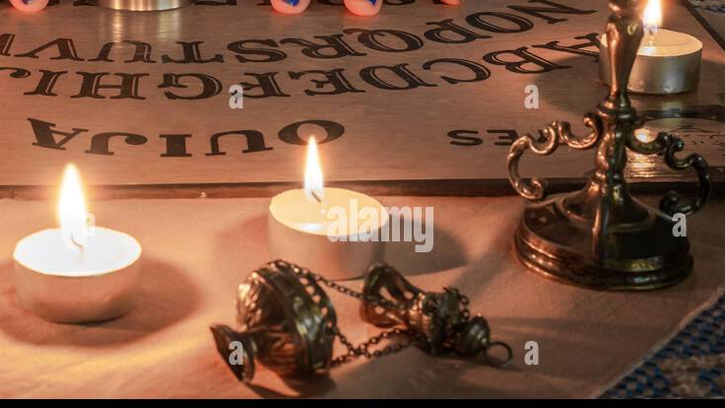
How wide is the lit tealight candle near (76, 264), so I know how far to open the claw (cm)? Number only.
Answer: 3.8
